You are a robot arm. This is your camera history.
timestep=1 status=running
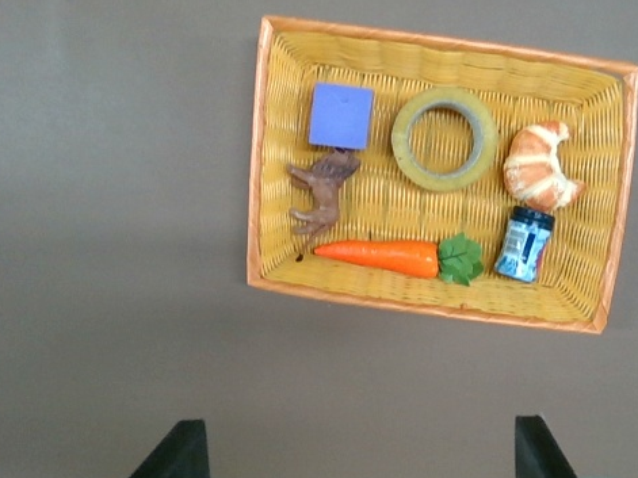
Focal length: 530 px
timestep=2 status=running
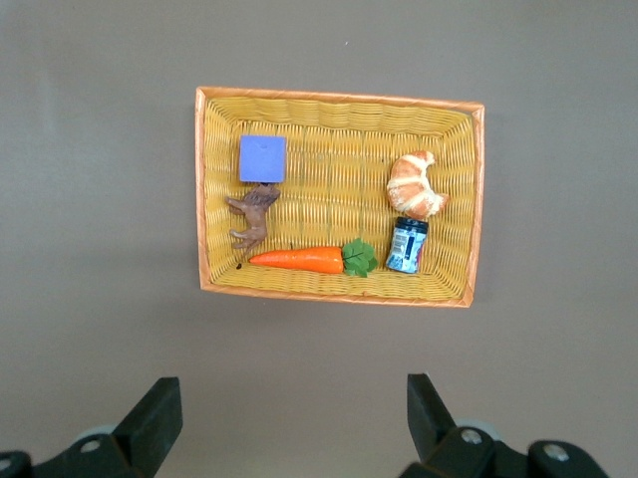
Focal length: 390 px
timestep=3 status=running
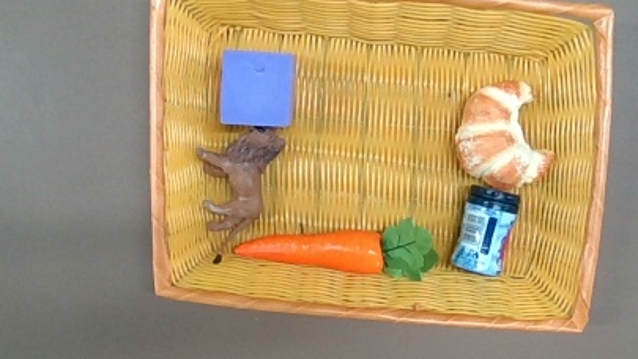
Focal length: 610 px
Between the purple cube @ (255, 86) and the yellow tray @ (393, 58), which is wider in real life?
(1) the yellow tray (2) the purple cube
1

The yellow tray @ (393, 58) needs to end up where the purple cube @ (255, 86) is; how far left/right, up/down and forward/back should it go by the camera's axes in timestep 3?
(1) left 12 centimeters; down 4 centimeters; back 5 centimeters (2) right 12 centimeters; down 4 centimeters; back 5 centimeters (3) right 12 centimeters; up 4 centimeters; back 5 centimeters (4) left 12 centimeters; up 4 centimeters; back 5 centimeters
1

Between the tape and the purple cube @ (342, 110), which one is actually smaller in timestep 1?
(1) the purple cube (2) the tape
1

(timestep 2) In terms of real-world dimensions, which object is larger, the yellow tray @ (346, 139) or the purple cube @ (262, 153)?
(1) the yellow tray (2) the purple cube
1

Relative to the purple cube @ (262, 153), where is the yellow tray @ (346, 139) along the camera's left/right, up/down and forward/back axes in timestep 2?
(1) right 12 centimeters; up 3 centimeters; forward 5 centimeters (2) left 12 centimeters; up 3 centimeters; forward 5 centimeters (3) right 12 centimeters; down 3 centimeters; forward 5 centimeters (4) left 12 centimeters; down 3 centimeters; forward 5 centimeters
1

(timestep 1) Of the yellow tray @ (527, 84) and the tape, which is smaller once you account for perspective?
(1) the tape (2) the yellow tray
1

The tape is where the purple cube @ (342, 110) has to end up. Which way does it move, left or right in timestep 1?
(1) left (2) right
2

